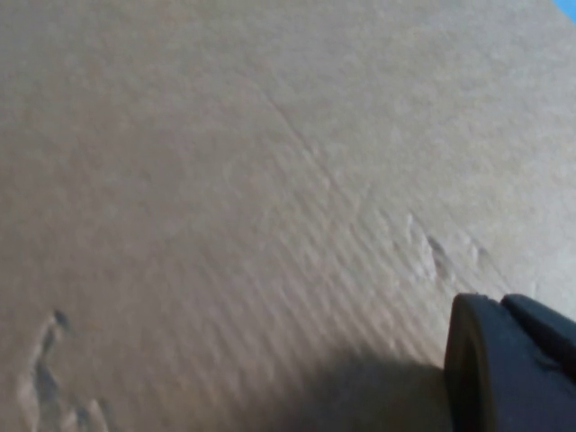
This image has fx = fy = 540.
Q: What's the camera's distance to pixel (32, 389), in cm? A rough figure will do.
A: 11
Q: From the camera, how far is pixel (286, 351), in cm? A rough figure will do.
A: 12
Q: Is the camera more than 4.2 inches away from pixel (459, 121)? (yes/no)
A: Yes.
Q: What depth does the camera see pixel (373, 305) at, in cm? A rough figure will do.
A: 13
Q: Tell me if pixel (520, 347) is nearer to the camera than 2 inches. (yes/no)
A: No.
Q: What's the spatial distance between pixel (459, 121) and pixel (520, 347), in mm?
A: 102
